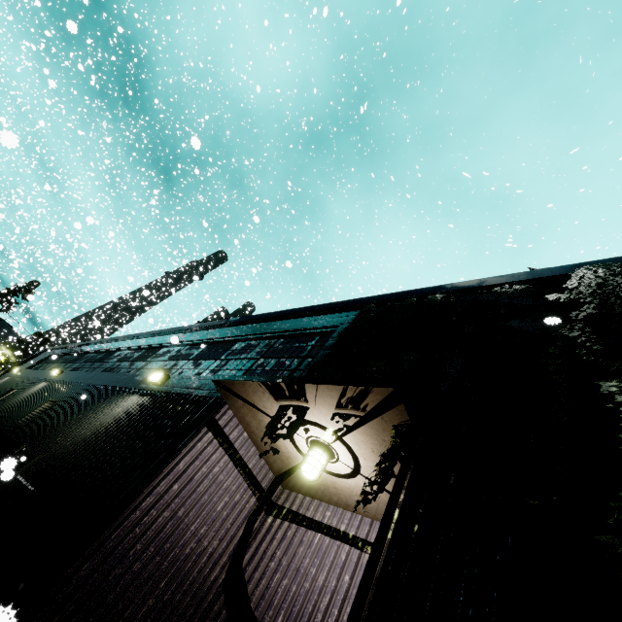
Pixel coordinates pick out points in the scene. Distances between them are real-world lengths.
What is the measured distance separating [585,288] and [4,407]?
16.8m

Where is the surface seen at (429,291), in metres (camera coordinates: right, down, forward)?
(1.95, -0.33, 5.13)

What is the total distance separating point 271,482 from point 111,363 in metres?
8.76

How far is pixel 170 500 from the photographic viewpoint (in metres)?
4.08

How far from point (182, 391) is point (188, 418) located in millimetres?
1188

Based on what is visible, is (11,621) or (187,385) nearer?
(11,621)

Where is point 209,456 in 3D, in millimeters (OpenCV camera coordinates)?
(-1491, 2133, 4566)

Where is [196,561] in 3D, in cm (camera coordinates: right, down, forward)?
(-156, 342, 425)

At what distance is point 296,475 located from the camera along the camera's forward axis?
196 inches

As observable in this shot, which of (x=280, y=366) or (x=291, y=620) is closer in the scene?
(x=291, y=620)

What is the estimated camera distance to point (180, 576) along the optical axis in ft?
13.3

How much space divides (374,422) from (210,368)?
15.2ft

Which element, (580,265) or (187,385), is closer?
(580,265)

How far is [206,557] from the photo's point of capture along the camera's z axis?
4.36 metres

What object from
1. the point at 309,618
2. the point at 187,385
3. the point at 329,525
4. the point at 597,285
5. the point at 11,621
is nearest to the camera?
the point at 11,621

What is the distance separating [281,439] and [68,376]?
11.1 meters

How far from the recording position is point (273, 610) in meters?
3.94

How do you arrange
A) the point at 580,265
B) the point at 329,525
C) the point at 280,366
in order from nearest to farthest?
the point at 580,265 < the point at 329,525 < the point at 280,366

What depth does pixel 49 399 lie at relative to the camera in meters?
9.75

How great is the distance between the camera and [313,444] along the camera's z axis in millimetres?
4051

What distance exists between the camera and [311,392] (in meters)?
3.55

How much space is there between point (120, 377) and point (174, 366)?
190 centimetres

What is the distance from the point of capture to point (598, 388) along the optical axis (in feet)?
8.22
